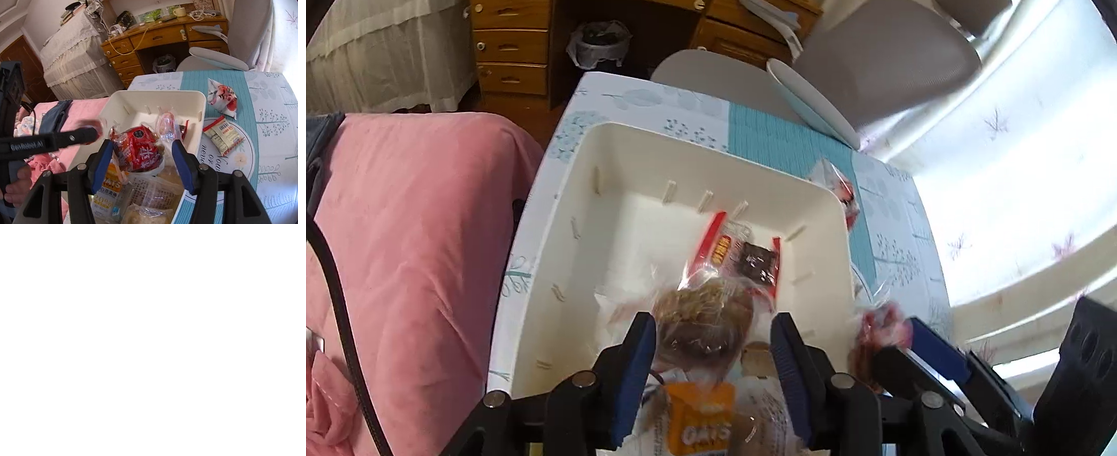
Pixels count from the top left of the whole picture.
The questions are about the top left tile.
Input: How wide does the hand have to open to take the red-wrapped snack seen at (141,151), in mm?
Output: 48 mm
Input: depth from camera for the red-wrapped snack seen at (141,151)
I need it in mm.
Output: 112 mm
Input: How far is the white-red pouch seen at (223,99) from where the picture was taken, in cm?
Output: 24.2 cm
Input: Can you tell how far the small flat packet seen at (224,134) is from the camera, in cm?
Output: 23.1 cm
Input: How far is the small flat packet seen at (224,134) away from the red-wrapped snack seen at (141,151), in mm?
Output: 217 mm
